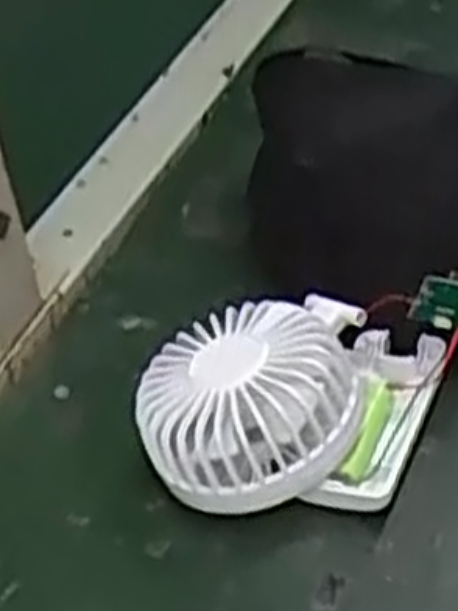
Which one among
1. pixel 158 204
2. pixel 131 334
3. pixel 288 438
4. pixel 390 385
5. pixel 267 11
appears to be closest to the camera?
pixel 288 438

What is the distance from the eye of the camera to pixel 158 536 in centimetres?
46.9

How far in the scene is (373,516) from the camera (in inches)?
18.01

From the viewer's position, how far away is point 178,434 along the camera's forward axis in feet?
1.493

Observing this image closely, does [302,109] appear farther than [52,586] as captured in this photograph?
Yes

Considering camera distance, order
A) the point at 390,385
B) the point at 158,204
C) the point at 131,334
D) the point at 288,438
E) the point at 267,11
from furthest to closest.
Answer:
the point at 267,11, the point at 158,204, the point at 131,334, the point at 390,385, the point at 288,438

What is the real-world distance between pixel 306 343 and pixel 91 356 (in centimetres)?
13.1

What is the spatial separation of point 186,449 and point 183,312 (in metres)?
0.124

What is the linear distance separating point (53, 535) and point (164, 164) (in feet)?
0.830

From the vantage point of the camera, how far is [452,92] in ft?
1.810

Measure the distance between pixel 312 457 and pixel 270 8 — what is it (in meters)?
0.421

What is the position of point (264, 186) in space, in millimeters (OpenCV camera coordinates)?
(18, -59, 602)

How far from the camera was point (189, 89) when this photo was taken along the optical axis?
716 millimetres

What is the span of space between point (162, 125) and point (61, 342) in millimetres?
174

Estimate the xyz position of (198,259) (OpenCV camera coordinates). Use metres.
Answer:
(-0.015, -0.023, 0.600)

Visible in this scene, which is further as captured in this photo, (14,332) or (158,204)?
(158,204)

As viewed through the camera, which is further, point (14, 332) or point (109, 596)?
point (14, 332)

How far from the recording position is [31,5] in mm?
1462

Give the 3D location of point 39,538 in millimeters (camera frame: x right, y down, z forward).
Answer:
(-75, 93, 475)

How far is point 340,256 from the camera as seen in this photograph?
22.51 inches

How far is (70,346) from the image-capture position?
22.20 inches

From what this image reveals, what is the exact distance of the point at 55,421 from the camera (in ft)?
1.725

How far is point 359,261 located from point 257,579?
17.8 centimetres
